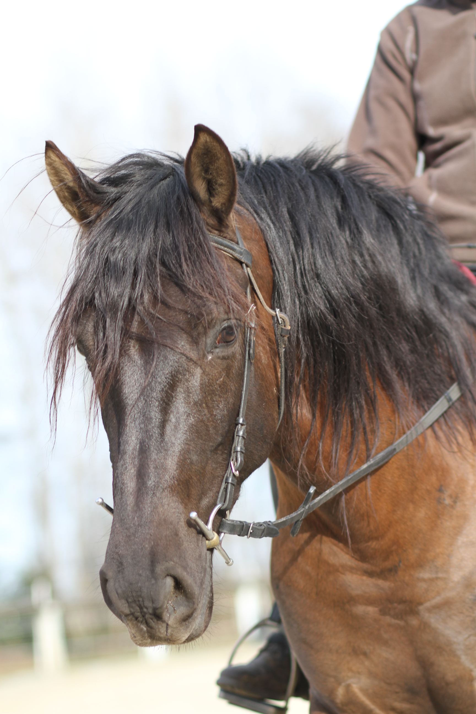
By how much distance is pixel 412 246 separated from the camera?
4875 millimetres

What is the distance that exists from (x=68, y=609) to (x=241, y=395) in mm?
27453

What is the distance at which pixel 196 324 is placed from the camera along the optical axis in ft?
11.8

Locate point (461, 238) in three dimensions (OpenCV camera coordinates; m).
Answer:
(1.04, -0.55, 6.18)

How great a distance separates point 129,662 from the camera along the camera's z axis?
26.6 m

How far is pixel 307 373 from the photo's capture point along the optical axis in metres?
4.45

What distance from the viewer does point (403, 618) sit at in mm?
4406

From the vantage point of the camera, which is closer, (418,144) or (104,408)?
(104,408)

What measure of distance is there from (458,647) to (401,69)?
3.74m

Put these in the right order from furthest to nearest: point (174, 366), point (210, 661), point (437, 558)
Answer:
point (210, 661), point (437, 558), point (174, 366)

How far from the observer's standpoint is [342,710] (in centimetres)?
485

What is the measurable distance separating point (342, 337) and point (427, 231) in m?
0.86

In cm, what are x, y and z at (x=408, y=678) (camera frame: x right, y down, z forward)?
(57, 108, 443)

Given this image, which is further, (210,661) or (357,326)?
(210,661)

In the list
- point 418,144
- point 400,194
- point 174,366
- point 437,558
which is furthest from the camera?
point 418,144

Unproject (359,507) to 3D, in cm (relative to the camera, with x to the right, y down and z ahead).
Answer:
(41, 51, 449)

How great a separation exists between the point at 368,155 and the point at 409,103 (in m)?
0.34

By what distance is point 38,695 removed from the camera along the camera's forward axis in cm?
1900

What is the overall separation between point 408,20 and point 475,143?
3.57 feet

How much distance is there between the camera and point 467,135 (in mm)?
6504

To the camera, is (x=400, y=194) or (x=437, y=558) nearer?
(x=437, y=558)

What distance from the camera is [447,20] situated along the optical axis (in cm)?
678

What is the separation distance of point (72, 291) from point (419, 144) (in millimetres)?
3729
